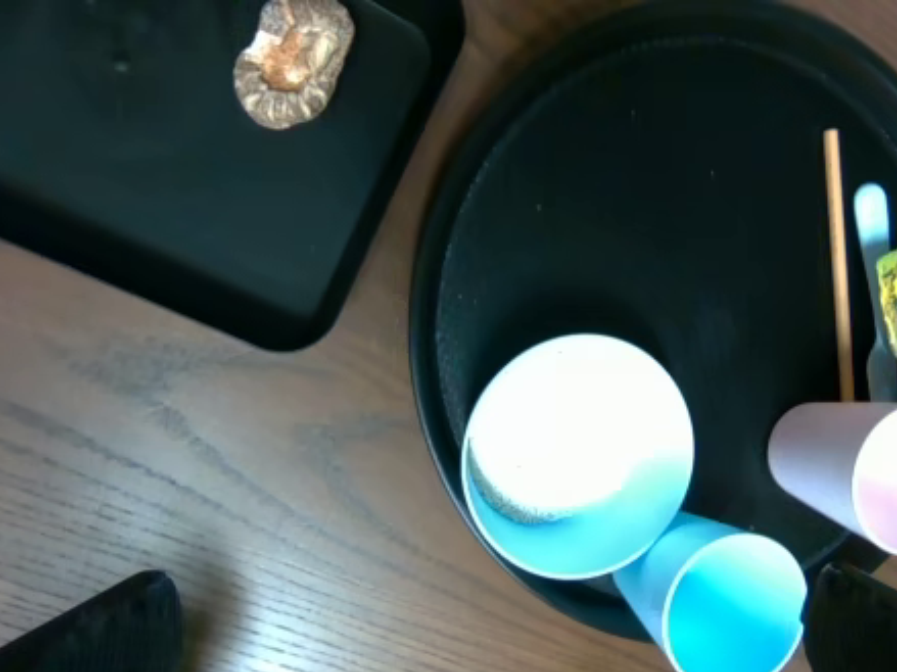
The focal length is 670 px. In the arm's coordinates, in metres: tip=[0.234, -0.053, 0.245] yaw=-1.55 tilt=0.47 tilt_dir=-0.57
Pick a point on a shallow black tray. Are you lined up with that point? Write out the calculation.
Shallow black tray: pixel (43, 115)
Spot straight below the gripper: (357, 400)
Error right in the image ≈ -0.137 m
Error up in the image ≈ 0.131 m
Image right, in the arm's axes = (cos(yaw), sin(yaw)) = (cos(-1.55), sin(-1.55)) = (0.021, -1.000)
Image up, in the arm's axes = (-sin(yaw), cos(yaw)) = (1.000, 0.021)
Move = error right × image right + error up × image up = -0.137 × (0.021, -1.000) + 0.131 × (1.000, 0.021) = (0.128, 0.140) m
New position = tip + move = (0.234, -0.053) + (0.128, 0.140) = (0.362, 0.087) m
Distance to move = √(0.128² + 0.140²) = 0.190 m
Lined up (within 0.02 m)? 0.190 ≥ 0.02, so no
